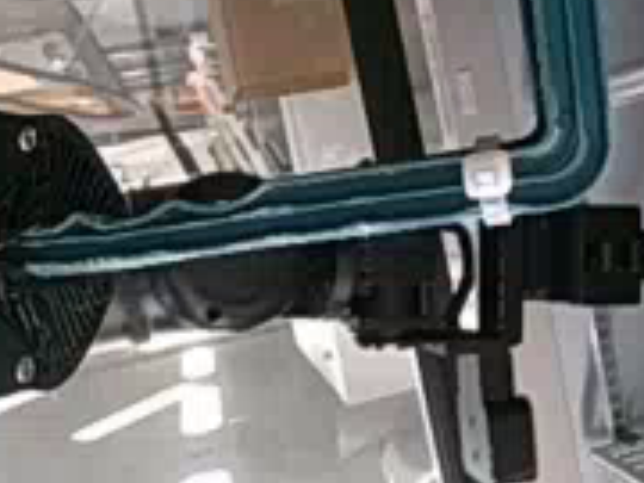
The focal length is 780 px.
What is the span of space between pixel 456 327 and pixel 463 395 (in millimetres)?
48

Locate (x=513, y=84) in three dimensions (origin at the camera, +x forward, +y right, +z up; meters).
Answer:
(0.613, 0.153, 0.126)

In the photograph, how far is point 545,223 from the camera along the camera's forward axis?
41.7 centimetres

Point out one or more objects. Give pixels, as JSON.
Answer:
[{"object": "teal plastic basket", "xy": [584, 44]}]

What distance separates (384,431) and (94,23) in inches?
18.42

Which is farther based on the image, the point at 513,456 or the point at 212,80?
the point at 212,80

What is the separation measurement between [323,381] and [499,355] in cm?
33.6

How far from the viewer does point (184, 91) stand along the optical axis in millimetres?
730

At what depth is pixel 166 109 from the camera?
2.409ft

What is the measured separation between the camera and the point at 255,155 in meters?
0.73

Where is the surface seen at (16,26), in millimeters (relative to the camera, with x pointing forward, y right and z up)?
(740, -283, 200)

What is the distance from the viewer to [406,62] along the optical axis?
0.62 metres

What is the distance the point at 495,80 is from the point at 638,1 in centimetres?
14.7

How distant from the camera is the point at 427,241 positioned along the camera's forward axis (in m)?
0.41

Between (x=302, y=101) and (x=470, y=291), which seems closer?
(x=470, y=291)

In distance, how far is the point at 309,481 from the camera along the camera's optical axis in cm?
73.7

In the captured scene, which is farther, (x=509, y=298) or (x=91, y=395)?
(x=91, y=395)

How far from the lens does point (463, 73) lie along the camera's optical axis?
614 mm
